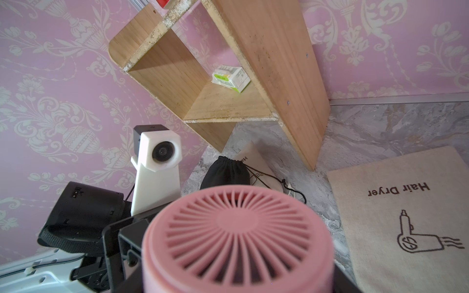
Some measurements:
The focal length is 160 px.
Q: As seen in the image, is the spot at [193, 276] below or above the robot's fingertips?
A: In the image, the spot at [193, 276] is below the robot's fingertips.
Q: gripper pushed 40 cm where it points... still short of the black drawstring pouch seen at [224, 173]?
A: No.
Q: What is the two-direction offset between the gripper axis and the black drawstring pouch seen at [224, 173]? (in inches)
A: You'd move 1.1 in to the left and 6.5 in down.
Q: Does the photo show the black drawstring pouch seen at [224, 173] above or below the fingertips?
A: The black drawstring pouch seen at [224, 173] appears above the fingertips in the photo.
